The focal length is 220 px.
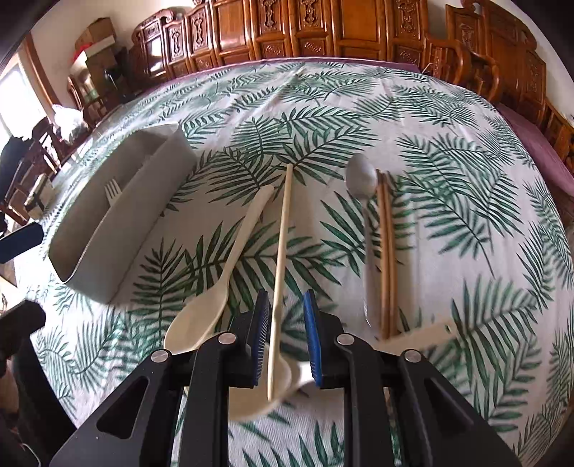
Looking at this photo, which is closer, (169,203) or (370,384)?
(370,384)

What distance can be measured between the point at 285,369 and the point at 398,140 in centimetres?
25.1

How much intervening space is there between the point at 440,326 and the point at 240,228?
16.6 centimetres

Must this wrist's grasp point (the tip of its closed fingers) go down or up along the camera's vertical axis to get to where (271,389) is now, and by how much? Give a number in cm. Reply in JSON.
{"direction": "down", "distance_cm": 4.5}

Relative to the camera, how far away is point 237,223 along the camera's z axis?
18.1 centimetres

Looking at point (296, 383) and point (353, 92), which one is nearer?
point (296, 383)

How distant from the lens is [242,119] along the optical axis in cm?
28.0

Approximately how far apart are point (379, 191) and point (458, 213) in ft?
0.27

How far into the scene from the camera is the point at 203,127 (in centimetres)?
28.5

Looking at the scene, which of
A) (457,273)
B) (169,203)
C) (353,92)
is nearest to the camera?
(457,273)

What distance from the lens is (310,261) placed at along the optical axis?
0.15m

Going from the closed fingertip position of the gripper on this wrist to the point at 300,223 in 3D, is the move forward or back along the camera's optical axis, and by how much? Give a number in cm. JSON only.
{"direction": "forward", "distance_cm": 4.3}

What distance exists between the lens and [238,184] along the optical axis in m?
0.21

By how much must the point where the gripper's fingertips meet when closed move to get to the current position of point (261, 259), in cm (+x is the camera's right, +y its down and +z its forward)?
(-1.9, -2.4, 3.2)

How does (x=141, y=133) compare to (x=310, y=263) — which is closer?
(x=310, y=263)

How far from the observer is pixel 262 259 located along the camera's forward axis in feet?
0.53

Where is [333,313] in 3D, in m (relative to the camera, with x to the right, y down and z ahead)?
(0.030, 0.045, 0.134)

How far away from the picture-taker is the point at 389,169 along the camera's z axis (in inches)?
7.48

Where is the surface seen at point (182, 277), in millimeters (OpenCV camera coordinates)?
(-83, 28, 163)

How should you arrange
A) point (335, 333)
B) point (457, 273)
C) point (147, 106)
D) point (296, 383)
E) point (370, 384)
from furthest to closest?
point (147, 106) > point (457, 273) > point (296, 383) > point (335, 333) > point (370, 384)

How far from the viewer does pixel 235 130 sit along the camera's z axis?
0.26m

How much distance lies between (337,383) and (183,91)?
66.7cm

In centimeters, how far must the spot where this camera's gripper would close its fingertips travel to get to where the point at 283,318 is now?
1.5

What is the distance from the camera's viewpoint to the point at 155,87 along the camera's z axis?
1108mm

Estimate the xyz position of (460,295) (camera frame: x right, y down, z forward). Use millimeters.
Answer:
(128, 38, 121)

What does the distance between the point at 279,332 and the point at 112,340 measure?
6.20 inches

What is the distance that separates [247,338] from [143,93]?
1.84 m
